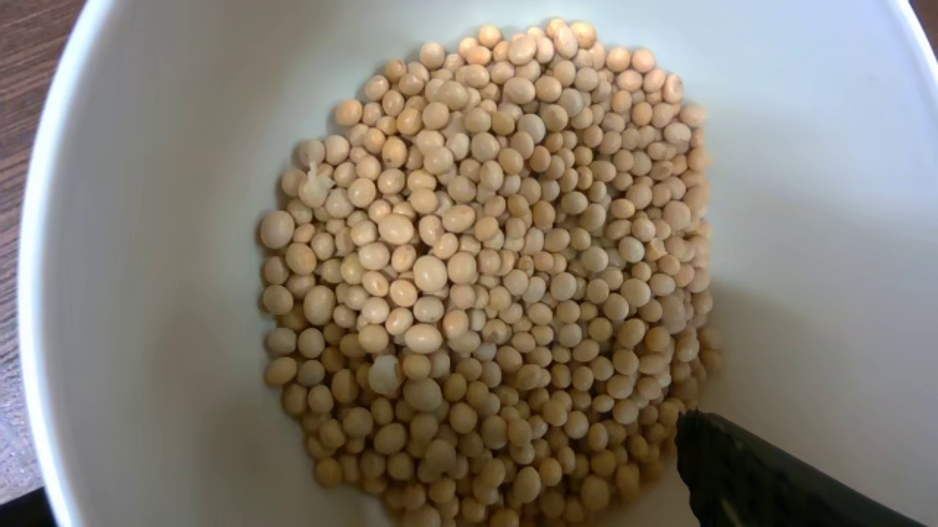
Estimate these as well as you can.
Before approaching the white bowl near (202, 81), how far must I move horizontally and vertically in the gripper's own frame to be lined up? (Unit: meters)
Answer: Left: 0.041 meters / up: 0.066 meters
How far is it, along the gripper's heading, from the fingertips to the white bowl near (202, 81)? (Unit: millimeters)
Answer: 8 millimeters
